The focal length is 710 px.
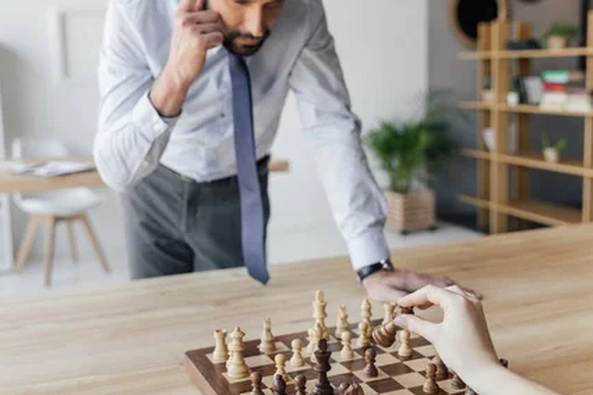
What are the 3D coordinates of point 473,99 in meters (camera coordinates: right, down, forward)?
(1.50, -0.83, 5.98)

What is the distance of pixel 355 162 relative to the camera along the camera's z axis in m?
1.61

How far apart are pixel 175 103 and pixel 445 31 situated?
4.75 m

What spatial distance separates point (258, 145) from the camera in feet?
6.25

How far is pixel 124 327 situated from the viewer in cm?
123

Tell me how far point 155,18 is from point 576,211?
4150 millimetres

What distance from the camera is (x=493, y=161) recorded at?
5367mm

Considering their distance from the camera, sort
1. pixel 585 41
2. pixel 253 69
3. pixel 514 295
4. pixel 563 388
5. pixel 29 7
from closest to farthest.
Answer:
pixel 563 388
pixel 514 295
pixel 253 69
pixel 29 7
pixel 585 41

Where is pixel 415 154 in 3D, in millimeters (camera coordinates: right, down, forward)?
(891, -325, 5322)

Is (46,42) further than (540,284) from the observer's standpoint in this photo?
Yes

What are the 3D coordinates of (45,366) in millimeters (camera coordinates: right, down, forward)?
(-378, 254, 1075)

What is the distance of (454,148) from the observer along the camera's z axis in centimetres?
594

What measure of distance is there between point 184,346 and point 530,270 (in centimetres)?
79

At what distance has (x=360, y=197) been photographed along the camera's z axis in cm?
159

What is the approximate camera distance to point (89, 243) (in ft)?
16.8

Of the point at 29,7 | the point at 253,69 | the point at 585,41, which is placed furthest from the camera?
the point at 585,41

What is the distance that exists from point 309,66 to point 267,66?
0.10 m

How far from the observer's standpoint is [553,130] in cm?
617

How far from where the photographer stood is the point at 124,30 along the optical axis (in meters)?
1.61

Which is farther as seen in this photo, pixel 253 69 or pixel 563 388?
pixel 253 69

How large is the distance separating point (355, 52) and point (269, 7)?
4248mm

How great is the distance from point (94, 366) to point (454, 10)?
5232mm
